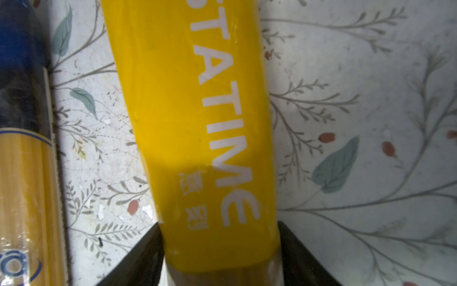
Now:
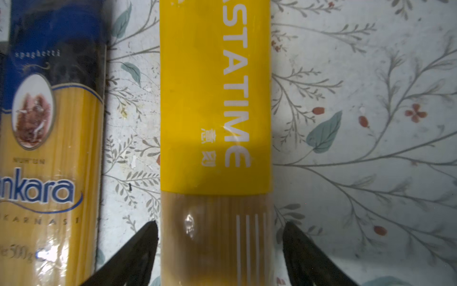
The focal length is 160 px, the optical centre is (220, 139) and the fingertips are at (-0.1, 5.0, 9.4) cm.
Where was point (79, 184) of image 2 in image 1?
[34, 251]
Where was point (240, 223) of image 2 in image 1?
out of view
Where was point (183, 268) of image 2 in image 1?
out of view
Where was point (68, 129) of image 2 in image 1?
[8, 188]
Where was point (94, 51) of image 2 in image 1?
[27, 81]
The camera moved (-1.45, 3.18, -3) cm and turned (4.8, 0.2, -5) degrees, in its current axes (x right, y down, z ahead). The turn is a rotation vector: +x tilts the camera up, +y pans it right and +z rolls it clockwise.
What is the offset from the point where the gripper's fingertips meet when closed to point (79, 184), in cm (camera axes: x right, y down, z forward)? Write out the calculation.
In image 1: (34, 251)
Lens distortion: small
With the camera's turn undone = (34, 251) rotated by (-4.8, -0.2, 5) degrees = (11, 254)
Disparity in y = 254 - 184 = 70 px
Pixels from centre = 254 - 139 = 115 px
Depth = (focal length · move down - pixels from centre · move ahead) / disparity = (160 · 3.18 - 115 · (-3)) / 70 = (508.8 - (-345)) / 70 = 853.8 / 70 = 12.2 cm
Right of the camera ≈ -10.7 cm
Down from the camera ≈ 3.2 cm
From the fingertips = (right, down, depth) - fingertips = (-10.7, 3.2, 12.2) - (-0.1, 5.0, 9.4) = (-10.6, -1.8, 2.8) cm
Between the fingers? no
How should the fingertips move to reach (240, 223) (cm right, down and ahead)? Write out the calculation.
In image 1: out of view, so can't triangulate
Depth ≈ 9.3 cm
Right of the camera ≈ 1.2 cm
Down from the camera ≈ 4.6 cm
From the fingertips = (right, down, depth) - fingertips = (1.2, 4.6, 9.3) - (-0.1, 5.0, 9.4) = (1.3, -0.4, -0.1) cm
Between the fingers? yes
